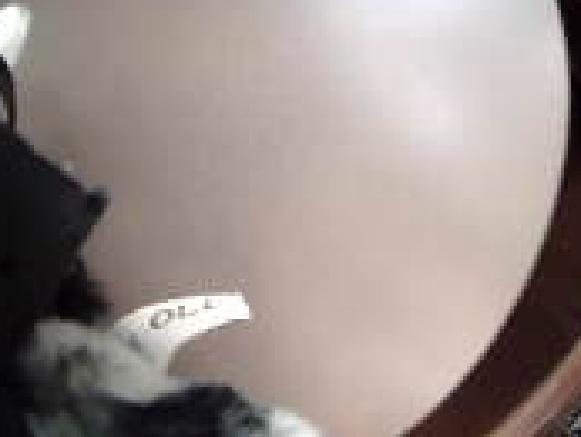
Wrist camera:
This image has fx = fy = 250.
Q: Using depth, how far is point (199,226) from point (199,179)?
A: Roughly 2.2 cm in a straight line.
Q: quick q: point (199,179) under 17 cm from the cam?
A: yes
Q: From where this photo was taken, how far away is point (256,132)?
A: Roughly 10.8 cm from the viewpoint.
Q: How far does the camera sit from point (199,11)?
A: 8.9 cm.
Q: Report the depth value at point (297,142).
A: Roughly 11.0 cm from the viewpoint.
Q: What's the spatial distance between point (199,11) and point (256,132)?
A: 6.2 cm or so.
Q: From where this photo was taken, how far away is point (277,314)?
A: Around 13.9 cm.
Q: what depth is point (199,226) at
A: Around 12.0 cm.
